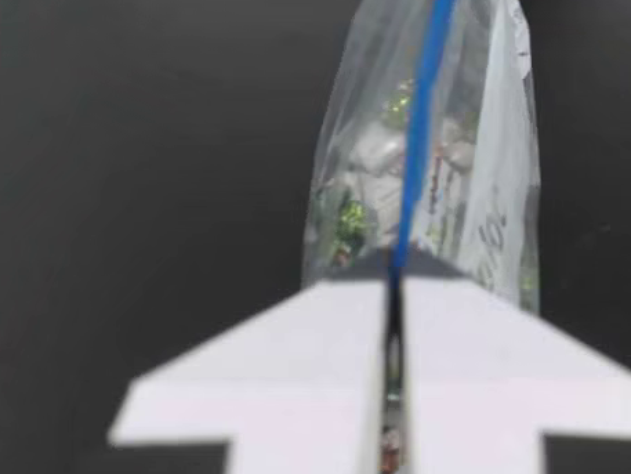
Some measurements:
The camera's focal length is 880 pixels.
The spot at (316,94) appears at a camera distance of 36.4 centimeters.
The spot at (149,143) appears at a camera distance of 35.5 centimeters.
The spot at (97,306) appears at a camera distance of 30.9 centimeters.
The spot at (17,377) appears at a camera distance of 29.4 centimeters.
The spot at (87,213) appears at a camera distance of 33.5 centimeters.
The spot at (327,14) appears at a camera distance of 39.5 centimeters.
